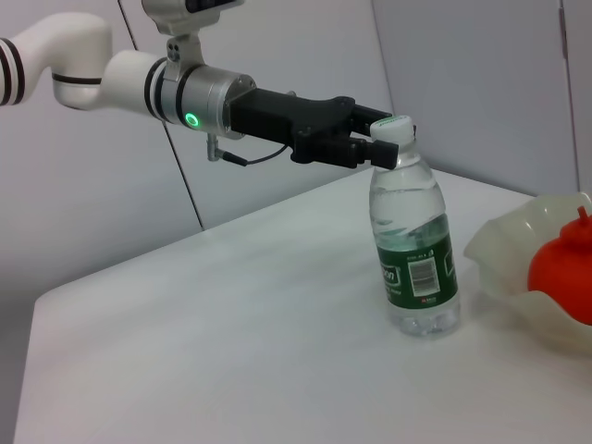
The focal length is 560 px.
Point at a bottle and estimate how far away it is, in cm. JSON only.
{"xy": [414, 249], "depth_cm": 43.2}
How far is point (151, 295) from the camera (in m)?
0.700
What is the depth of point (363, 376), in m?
0.446
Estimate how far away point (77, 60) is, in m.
0.472
